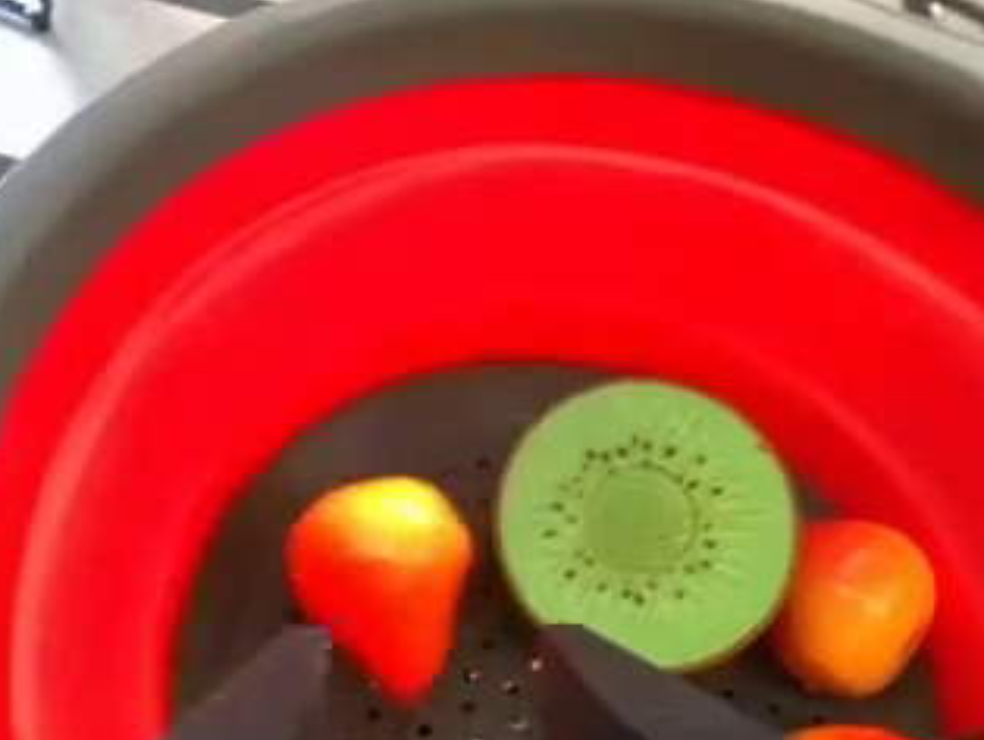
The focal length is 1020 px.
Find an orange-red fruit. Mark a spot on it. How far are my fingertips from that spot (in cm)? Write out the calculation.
Where the fingertips would meet: pixel (449, 657), depth ≈ 10.9 cm
Orange-red fruit: pixel (850, 628), depth ≈ 16.2 cm
Forward = object depth - fingertip depth = 16.2 - 10.9 = 5.3 cm
Right of the fingertips ≈ 6.9 cm
Down from the fingertips ≈ 0.5 cm
Distance = √(forward² + right² + down²) = √(5.3² + 6.9² + 0.5²) = 8.7 cm
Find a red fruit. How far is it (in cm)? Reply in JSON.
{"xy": [377, 550], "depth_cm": 15.5}
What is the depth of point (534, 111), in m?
0.168
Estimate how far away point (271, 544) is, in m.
0.179
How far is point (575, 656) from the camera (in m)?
0.095
